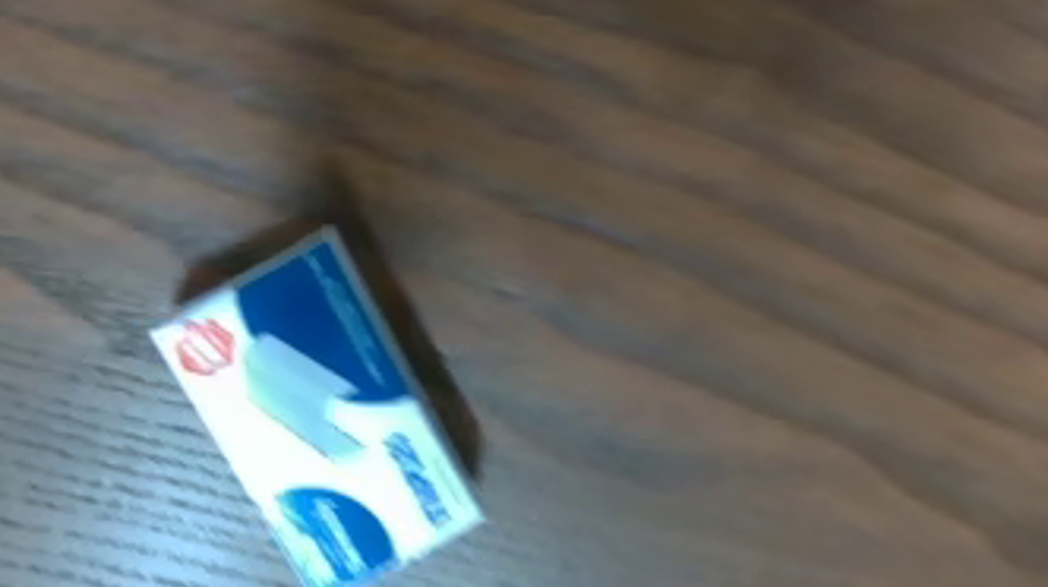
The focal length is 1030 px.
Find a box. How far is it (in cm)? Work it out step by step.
Position in the image: (279, 348)
Edges: (241, 278), (403, 563)
Apparent size = sqrt((403 - 241)**2 + (563 - 278)**2) = 328 px
True size ~ 5.1 cm
Depth = focal length * true size / apparent size = 1030 * 5.1 / 328 = 16.0 cm
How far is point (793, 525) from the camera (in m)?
0.18
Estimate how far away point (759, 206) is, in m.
0.17
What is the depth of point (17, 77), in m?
0.16
